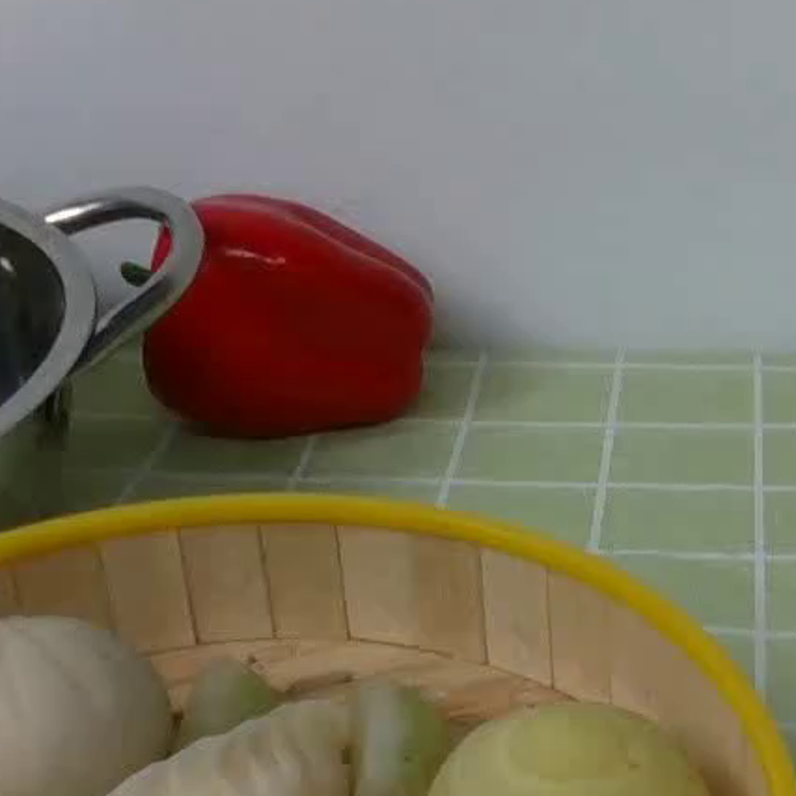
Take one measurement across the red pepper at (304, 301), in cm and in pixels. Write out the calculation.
Real span ≈ 7.4 cm
Endpoints: (255, 437), (334, 220)
Apparent span = √((334 − 255)² + (437 − 220)²) = 231 px
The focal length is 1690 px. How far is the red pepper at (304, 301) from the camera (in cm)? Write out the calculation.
Depth = focal length × real span / apparent span = 1690 × 7.4 / 231 = 54.1 cm
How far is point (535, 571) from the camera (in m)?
0.387
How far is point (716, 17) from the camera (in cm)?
53.9
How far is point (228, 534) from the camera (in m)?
0.405
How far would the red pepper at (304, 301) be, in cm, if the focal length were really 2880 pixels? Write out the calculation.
Depth = focal length × real span / apparent span = 2880 × 7.4 / 231 = 92.3 cm
